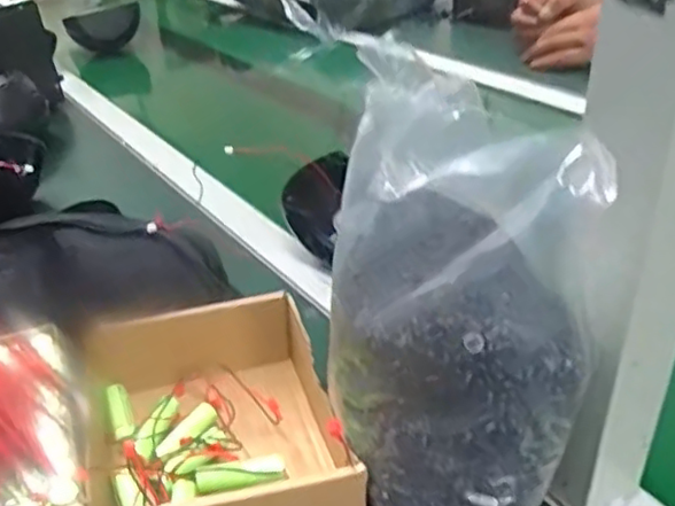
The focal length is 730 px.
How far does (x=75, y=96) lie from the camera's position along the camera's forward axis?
102.1cm

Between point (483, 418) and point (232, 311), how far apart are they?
20.4cm

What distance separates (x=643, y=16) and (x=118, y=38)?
115.1 centimetres

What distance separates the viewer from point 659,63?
27.4 cm

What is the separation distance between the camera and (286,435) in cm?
43.5

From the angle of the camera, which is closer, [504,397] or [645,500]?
[504,397]

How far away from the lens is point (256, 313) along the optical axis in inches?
18.25

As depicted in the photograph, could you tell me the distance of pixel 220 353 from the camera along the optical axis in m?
0.47

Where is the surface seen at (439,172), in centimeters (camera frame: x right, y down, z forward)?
(4.3, -3.4, 33.2)

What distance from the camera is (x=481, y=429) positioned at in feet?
1.00

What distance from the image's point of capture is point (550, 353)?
0.30 meters

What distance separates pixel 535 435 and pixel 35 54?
0.94 metres

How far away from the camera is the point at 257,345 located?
478mm

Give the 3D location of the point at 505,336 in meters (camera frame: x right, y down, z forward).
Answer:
(0.065, 0.034, 0.295)

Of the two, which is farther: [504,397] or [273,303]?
[273,303]

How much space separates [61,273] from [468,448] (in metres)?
0.34

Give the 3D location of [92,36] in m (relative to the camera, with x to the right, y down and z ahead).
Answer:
(-0.425, -0.372, 1.236)

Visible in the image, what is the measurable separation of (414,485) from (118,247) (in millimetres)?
300

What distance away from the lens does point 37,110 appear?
0.88m

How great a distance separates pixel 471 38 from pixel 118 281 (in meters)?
0.90

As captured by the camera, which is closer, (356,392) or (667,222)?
(667,222)

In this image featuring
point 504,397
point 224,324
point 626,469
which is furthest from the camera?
point 224,324

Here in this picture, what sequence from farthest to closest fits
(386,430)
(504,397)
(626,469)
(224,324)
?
(224,324) > (626,469) > (386,430) > (504,397)
